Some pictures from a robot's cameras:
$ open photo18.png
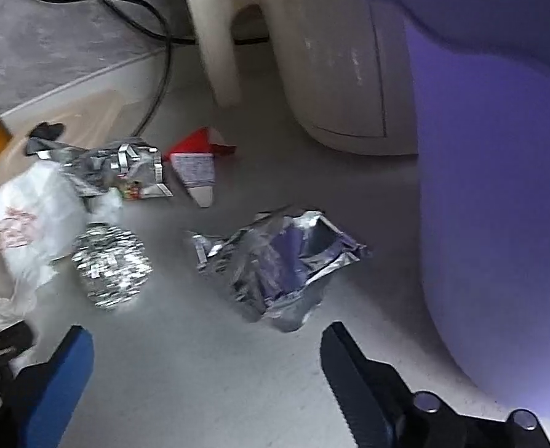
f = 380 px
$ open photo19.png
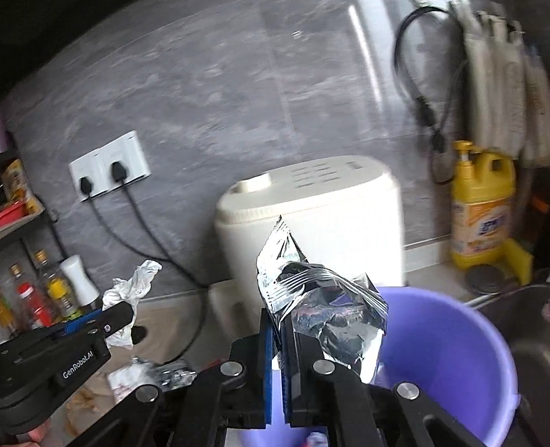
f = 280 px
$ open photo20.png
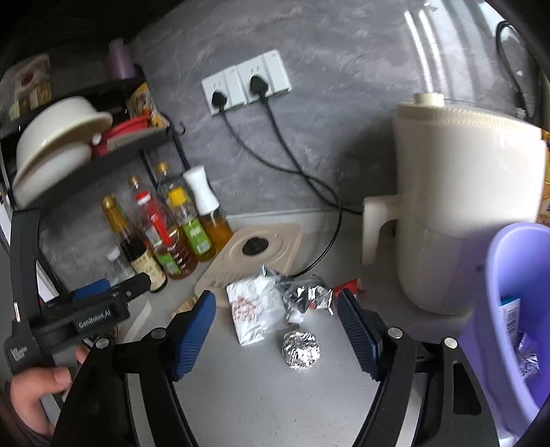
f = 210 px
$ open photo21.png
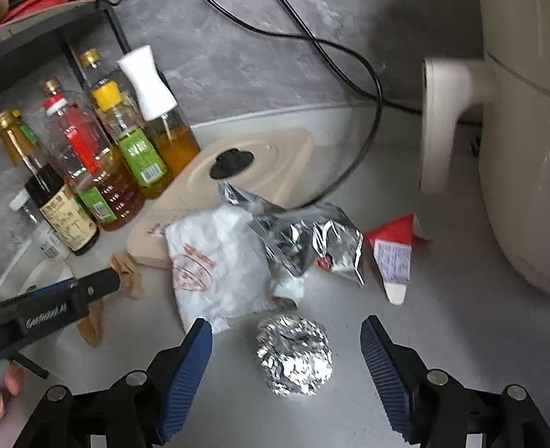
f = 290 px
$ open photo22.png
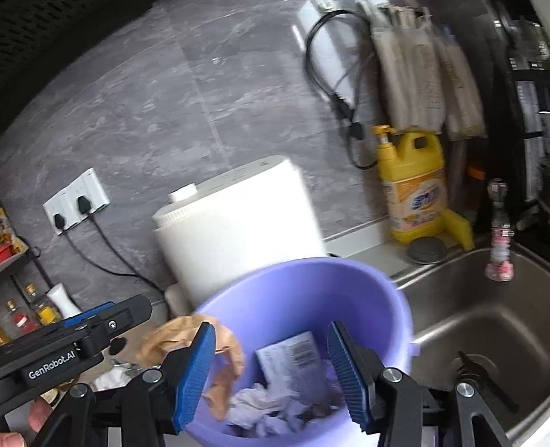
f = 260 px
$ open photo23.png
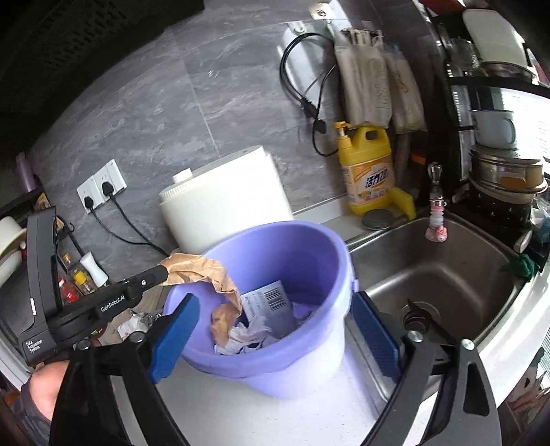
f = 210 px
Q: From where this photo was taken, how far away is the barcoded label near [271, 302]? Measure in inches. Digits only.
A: 11.1
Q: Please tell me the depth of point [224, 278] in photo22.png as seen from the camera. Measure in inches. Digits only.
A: 11.3
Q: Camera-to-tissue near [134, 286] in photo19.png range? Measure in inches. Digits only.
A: 7.6
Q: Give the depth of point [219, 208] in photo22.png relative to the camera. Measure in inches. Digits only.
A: 10.5
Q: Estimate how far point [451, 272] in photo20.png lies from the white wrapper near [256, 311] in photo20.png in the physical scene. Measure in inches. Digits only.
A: 10.3
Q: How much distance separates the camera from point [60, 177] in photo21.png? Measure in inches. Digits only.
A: 13.1
